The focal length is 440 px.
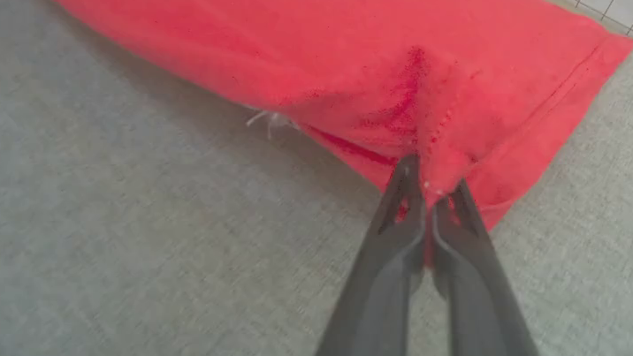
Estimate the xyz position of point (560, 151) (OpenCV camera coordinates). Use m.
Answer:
(0.106, -0.010, 0.174)

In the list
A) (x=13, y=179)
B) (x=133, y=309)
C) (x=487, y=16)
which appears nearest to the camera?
(x=133, y=309)

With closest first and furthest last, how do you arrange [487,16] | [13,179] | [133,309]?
[133,309]
[13,179]
[487,16]

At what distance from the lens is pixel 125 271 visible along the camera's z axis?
0.517 ft

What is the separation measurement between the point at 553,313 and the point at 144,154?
158 mm

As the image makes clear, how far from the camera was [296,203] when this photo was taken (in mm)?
165

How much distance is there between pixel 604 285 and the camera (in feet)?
0.473

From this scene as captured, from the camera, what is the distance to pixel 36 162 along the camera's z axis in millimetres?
180

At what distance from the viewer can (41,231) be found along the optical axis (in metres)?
0.166

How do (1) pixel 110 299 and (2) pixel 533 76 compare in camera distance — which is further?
(2) pixel 533 76

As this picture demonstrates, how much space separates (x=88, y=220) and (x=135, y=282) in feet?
0.096

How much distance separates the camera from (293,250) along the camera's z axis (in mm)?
157

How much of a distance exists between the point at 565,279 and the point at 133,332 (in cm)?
14.1

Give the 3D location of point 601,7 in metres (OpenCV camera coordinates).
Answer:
(0.465, -0.279, 0.617)

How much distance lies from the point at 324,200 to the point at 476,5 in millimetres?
136

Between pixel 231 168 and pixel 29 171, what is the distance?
0.070 metres

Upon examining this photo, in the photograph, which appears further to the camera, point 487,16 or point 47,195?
point 487,16

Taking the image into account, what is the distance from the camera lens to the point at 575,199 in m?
0.162

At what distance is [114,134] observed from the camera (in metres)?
0.184

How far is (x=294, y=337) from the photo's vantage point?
0.144m

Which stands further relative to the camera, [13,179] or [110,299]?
[13,179]

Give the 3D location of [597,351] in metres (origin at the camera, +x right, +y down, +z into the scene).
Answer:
(0.091, 0.058, 0.134)

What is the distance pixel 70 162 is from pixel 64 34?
0.072 metres
